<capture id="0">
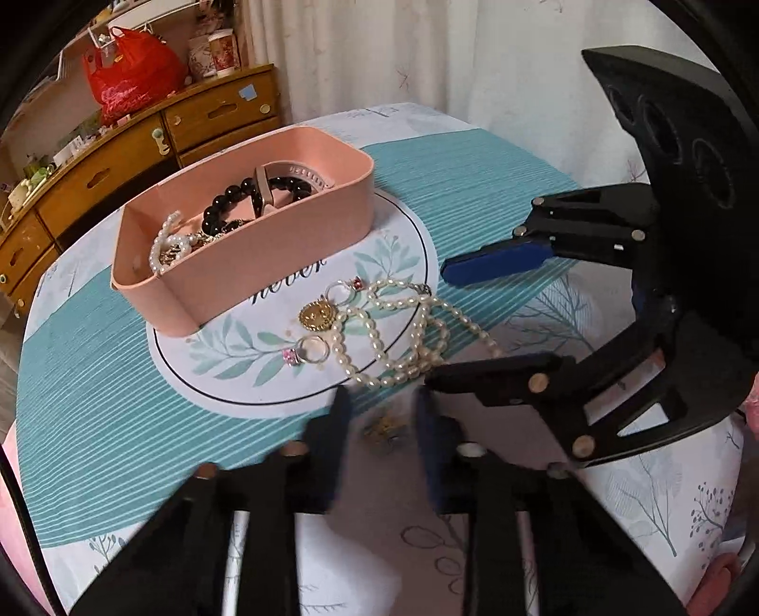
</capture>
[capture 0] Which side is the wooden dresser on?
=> Left.
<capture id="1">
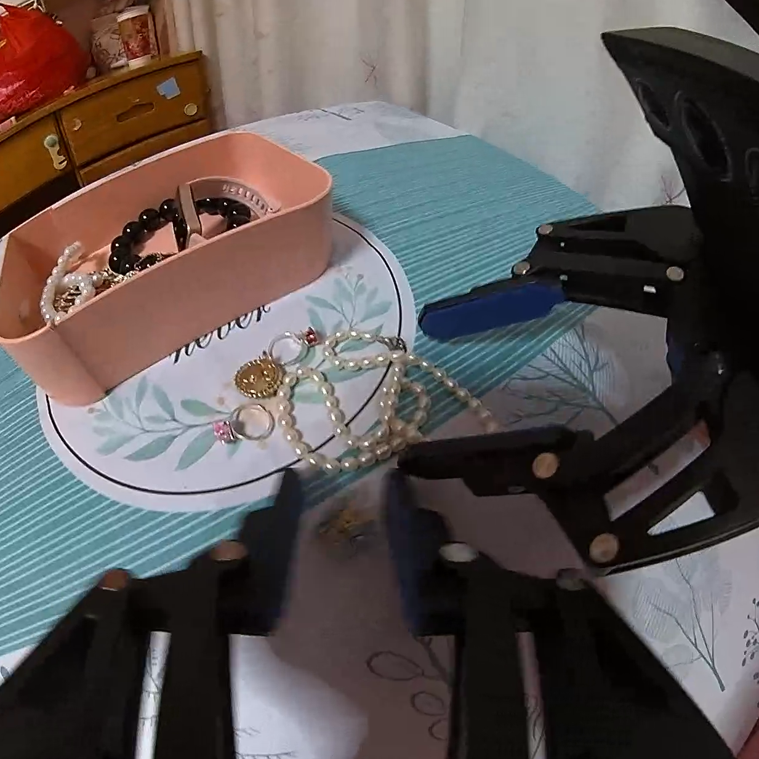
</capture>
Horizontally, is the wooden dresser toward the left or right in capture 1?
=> Left.
